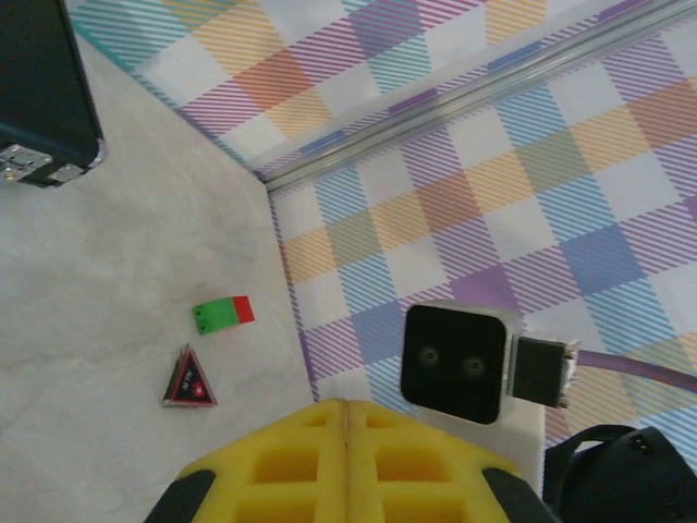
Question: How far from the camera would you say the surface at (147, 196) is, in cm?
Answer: 45.1 cm or so.

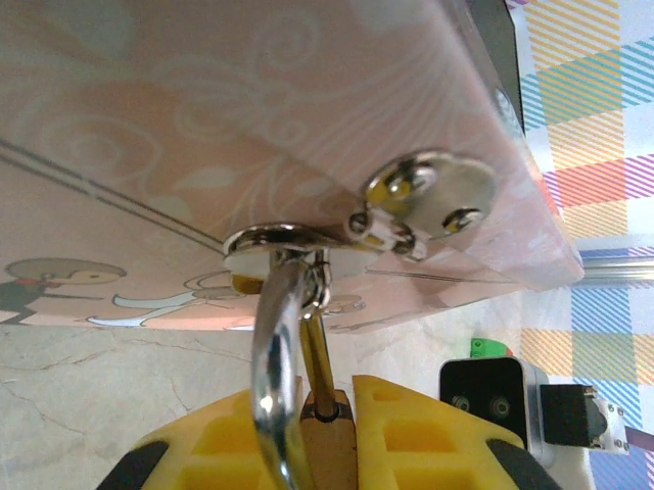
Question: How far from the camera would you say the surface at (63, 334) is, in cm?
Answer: 12.4 cm or so.

